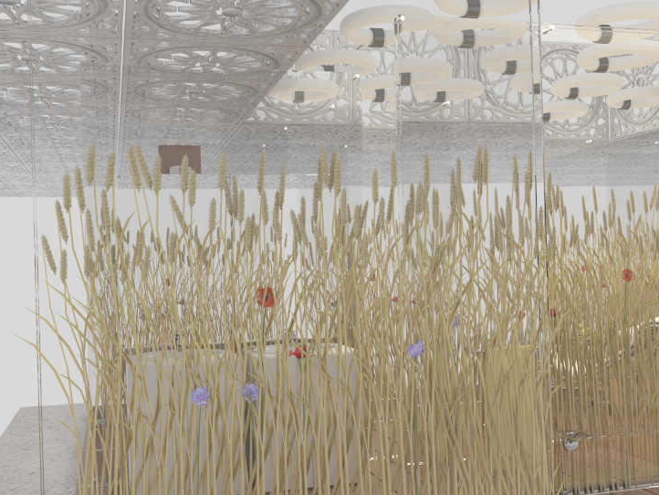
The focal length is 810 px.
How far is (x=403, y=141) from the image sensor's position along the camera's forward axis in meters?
2.88

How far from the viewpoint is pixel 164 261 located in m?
2.65

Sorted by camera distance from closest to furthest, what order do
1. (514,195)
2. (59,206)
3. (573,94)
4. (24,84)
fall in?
(59,206) → (514,195) → (573,94) → (24,84)

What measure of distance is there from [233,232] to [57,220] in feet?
1.82

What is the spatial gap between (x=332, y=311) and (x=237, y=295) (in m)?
0.33

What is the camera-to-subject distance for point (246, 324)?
2.71 m

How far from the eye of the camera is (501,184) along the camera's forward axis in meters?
2.97

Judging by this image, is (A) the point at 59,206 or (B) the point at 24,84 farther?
(B) the point at 24,84

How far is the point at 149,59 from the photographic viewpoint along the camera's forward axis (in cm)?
266

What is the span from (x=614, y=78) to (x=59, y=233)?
328 cm

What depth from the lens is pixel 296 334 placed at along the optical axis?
2757 mm

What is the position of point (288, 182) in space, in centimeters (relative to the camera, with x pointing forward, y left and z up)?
(277, 14, 22)

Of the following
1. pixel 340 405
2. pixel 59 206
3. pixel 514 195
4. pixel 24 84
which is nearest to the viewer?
pixel 59 206

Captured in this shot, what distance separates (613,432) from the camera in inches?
167

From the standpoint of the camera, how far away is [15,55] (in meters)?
5.52

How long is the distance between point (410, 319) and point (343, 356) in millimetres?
276

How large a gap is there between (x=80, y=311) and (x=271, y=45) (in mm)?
1087

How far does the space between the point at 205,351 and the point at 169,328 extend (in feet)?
0.47

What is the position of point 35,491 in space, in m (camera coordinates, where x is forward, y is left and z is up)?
(5.50, 2.00, -1.66)

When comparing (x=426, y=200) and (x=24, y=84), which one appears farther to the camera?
(x=24, y=84)

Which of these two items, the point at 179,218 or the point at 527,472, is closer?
the point at 179,218

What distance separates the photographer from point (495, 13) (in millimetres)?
2987

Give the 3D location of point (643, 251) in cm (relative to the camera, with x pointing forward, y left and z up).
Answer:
(457, -178, -2)
